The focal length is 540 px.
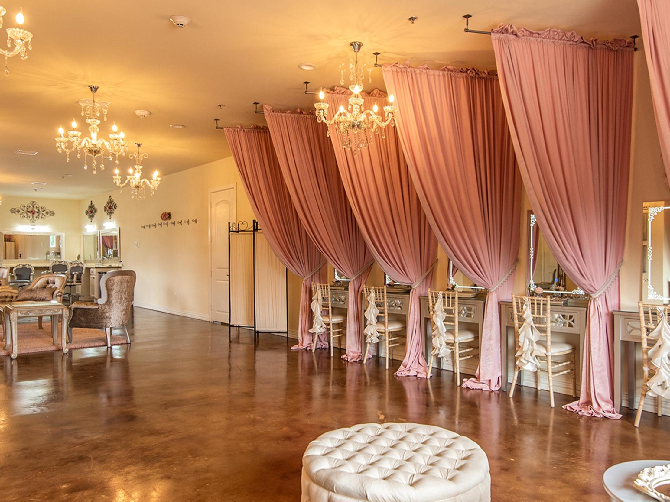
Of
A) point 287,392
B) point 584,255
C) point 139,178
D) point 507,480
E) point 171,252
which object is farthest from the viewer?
point 171,252

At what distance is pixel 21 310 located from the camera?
798 centimetres

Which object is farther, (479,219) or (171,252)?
(171,252)

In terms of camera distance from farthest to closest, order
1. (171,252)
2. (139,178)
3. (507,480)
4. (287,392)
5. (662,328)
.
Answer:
1. (171,252)
2. (139,178)
3. (287,392)
4. (662,328)
5. (507,480)

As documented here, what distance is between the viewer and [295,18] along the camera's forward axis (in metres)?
4.54

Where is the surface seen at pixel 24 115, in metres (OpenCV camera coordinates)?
(-4.24, -1.87, 8.05)

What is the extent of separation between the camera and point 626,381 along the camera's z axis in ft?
15.2

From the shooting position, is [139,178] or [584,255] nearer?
[584,255]

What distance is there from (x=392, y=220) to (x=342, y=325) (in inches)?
90.9

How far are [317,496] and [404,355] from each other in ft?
15.8

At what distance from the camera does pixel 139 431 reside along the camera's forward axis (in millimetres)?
4533

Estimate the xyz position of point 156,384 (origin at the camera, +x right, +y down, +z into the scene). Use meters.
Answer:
(-1.91, 1.46, 6.15)

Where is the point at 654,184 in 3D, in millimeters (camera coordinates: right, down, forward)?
(2877, -600, 4528)

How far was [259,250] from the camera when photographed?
31.5ft

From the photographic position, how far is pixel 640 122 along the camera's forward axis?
4.63 m

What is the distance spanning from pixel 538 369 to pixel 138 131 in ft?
23.1

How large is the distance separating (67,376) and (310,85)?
4.44 m

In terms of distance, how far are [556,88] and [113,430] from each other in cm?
463

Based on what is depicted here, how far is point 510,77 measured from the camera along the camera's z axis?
4383 millimetres

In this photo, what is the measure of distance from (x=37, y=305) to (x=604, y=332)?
294 inches

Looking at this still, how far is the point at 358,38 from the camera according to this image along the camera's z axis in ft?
15.9

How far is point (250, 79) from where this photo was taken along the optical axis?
243 inches

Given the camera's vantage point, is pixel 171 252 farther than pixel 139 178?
Yes
